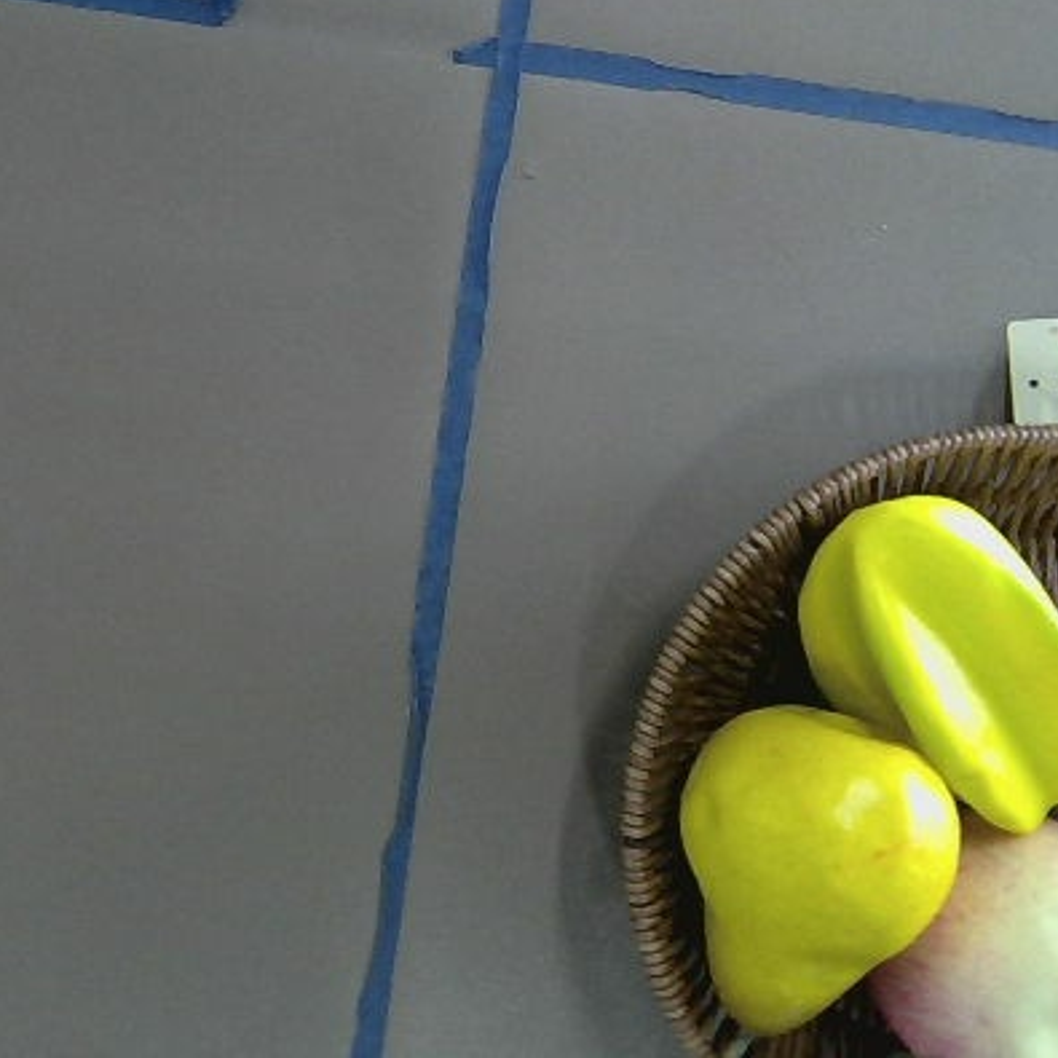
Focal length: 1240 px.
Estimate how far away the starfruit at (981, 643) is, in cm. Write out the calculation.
Real size ~ 5.6 cm
Edges: (892, 733), (1040, 585)
Size in pixels = sqrt((1040 - 892)**2 + (733 - 585)**2) = 209 px
Depth = focal length * real size / size in pixels = 1240 * 5.6 / 209 = 33.2 cm
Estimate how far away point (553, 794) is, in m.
0.396
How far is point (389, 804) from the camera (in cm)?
39.4
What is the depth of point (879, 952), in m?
0.324
